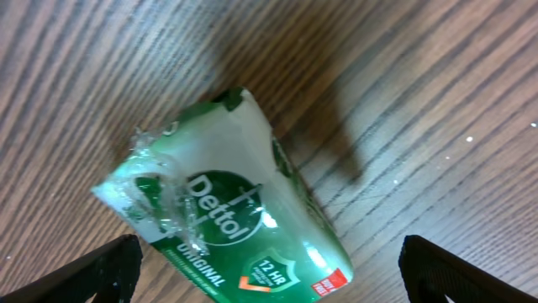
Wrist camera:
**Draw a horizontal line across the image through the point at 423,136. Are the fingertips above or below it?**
below

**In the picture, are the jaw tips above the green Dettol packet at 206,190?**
no

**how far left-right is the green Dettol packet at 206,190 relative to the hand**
0.018 meters left

